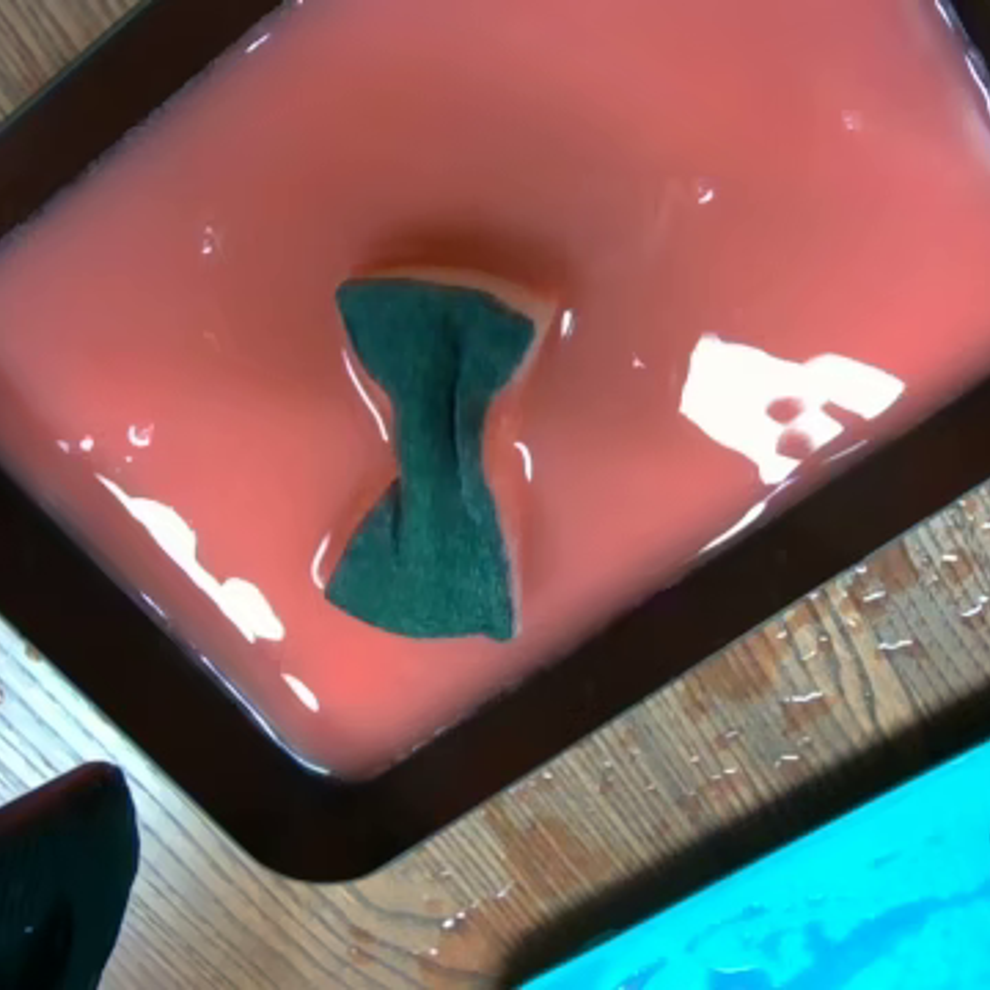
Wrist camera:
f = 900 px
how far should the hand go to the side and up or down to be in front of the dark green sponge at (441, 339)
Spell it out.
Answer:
Three centimetres to the left, two centimetres up.
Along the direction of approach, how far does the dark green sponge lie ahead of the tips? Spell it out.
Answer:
Thirteen centimetres.
